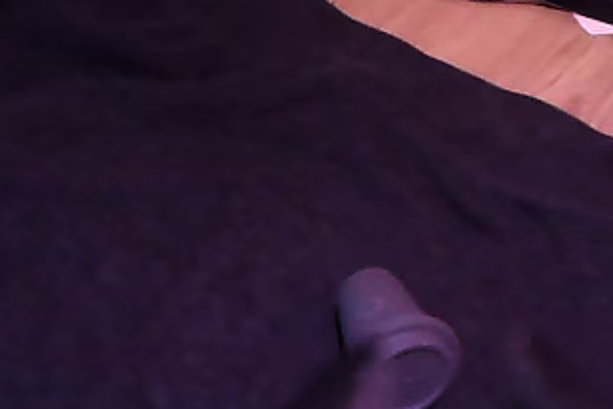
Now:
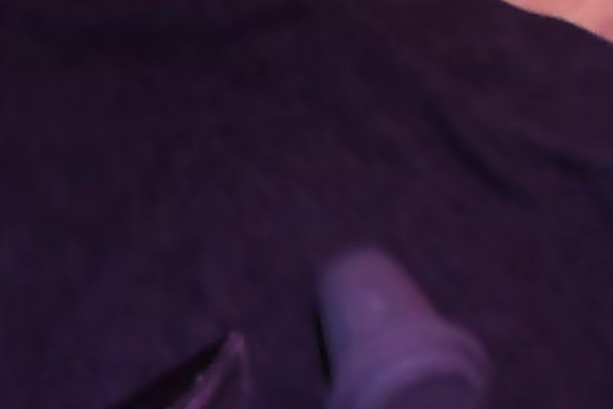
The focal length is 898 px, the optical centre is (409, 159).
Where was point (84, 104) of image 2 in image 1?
[164, 160]
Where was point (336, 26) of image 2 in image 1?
[354, 102]
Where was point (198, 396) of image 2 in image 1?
on the gripper
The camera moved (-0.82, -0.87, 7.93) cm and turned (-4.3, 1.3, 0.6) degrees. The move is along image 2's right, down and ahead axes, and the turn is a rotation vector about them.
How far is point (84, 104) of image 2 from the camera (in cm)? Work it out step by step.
Match in image 1: (164, 160)
Lens distortion: small
Corrected for the turn = (164, 160) rotated by (4.3, -1.3, -0.6) degrees = (141, 95)
Parallax in x = 141 - 84 = 57 px
Pixels from centre = 141 - 409 = -268 px
Depth = (focal length × move right - pixels from centre × move ahead) / parallax = (898 × (-0.82) - (-268) × 7.93) / 57 = (-736.36 - (-2125.24)) / 57 = 1388.88 / 57 = 24.4 cm
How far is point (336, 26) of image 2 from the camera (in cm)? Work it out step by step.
Match in image 1: (354, 102)
Lens distortion: small
Corrected for the turn = (354, 102) rotated by (4.3, -1.3, -0.6) degrees = (332, 34)
Parallax in y = 34 - 26 = 8 px, too small to triangulate
Depth by eye ≈ 28.1 cm
